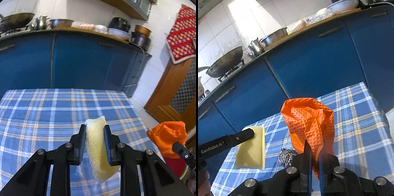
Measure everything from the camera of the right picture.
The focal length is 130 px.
- Tell me the distance between the spot at pixel (391, 9) and the checked table at pixel (359, 122). (Unit: mm) Just the number.
= 918
- Next, the distance between the spot at pixel (281, 2) and the spot at pixel (392, 95). (Unit: mm) Just the number.
= 1206
- What's the z-distance of the checked table at pixel (359, 122) from the camera? (Unit: mm) Just the number.
= 258
- what depth is the spot at pixel (391, 9) at
(Unit: mm) Just the number.
= 599
